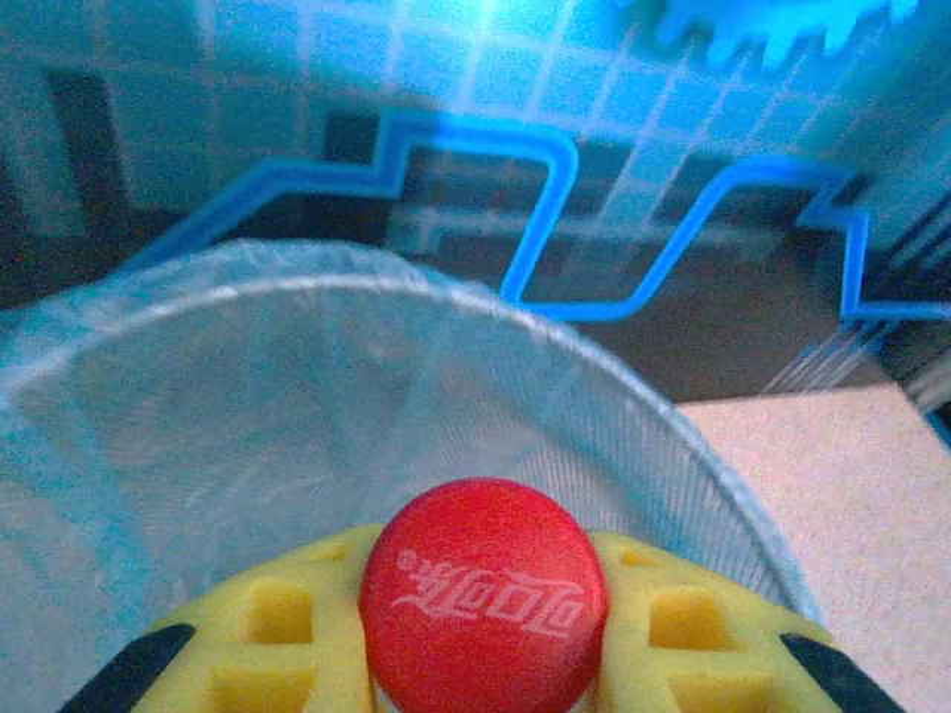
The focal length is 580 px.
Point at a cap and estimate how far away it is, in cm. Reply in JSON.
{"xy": [483, 596], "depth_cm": 6.6}
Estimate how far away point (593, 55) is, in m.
0.28
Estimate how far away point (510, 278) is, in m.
0.40
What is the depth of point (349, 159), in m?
0.29
